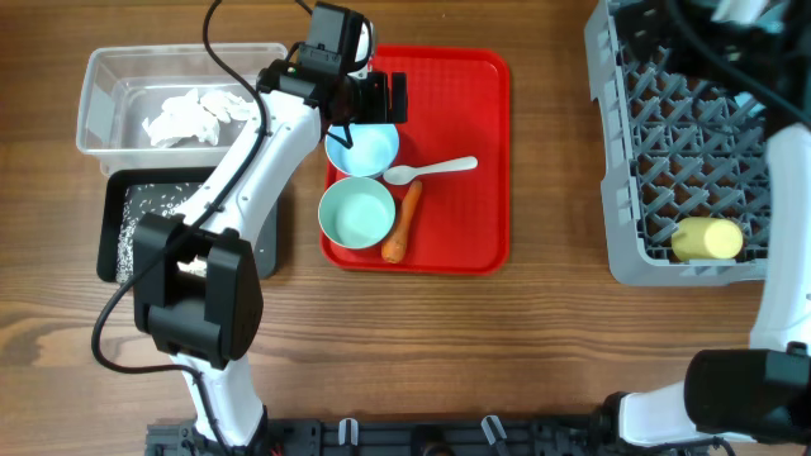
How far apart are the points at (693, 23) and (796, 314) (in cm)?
30.0
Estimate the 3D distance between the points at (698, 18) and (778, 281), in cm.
27.2
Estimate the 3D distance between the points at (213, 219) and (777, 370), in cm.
42.9
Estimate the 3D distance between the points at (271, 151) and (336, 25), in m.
0.186
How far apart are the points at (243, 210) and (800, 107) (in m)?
0.441
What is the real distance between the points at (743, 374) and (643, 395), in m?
0.243
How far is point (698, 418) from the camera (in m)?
0.471
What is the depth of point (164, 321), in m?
0.489
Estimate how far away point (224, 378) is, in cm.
54.9
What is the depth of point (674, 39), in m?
0.679
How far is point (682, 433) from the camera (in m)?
0.553
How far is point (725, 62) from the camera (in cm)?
55.1
